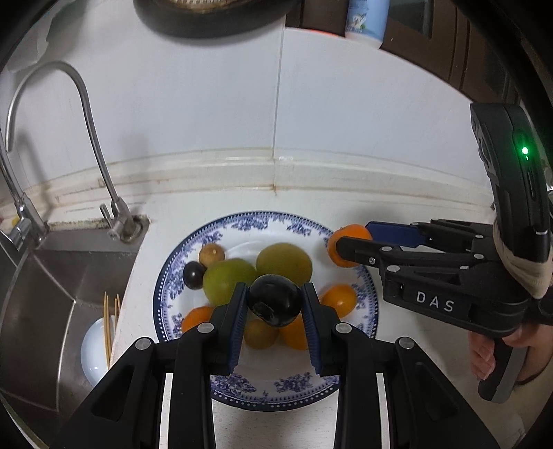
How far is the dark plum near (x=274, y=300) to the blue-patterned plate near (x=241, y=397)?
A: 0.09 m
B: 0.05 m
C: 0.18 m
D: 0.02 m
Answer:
A
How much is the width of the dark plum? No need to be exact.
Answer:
0.03 m
